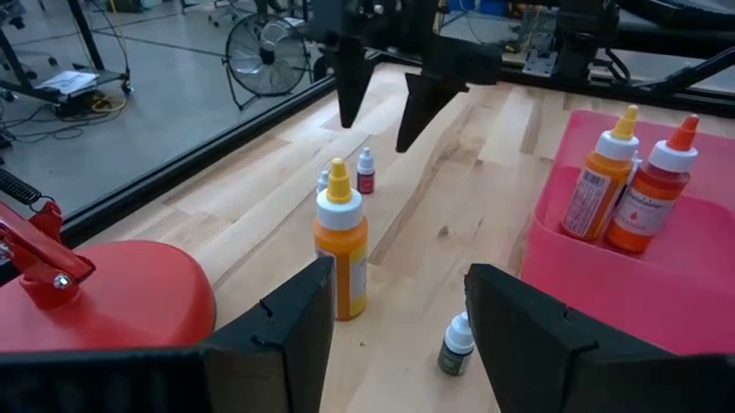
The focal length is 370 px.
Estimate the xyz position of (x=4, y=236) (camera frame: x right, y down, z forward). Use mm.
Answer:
(-204, 15, 205)

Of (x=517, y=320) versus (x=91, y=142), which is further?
(x=91, y=142)

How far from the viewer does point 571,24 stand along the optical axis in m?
0.60

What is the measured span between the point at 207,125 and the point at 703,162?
8.136 ft

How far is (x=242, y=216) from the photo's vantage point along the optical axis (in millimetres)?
377

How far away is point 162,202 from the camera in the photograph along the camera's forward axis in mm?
391

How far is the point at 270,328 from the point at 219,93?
10.311 feet

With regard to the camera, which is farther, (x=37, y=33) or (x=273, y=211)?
(x=37, y=33)

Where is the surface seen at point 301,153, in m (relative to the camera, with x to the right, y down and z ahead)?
(-0.090, -0.074, 0.483)

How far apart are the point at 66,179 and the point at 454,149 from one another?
6.984 ft

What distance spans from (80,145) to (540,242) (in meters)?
2.64

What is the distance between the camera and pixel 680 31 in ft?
2.77

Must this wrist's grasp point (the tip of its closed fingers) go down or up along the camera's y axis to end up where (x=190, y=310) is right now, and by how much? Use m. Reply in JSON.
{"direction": "down", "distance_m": 0.050}

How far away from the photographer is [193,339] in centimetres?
24.5

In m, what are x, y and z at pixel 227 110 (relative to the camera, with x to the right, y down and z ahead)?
(-0.997, -0.696, 2.586)

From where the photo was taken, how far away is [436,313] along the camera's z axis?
0.29 metres

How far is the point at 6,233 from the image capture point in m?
0.20

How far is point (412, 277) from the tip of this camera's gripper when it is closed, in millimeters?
213

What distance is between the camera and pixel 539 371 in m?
0.07

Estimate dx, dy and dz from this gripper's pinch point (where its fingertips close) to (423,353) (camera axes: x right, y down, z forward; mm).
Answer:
(26, 81, 150)

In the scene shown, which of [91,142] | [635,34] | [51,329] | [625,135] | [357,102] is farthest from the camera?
[91,142]

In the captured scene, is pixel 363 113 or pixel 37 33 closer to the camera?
pixel 363 113

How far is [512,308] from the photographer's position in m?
0.07

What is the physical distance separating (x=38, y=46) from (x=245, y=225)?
4270 millimetres

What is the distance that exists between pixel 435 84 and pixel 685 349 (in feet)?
0.86

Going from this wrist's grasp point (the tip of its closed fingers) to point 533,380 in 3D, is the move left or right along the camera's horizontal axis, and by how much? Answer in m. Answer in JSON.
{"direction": "right", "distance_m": 0.020}

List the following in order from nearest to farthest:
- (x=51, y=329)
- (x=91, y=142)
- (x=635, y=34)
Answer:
(x=51, y=329) < (x=635, y=34) < (x=91, y=142)
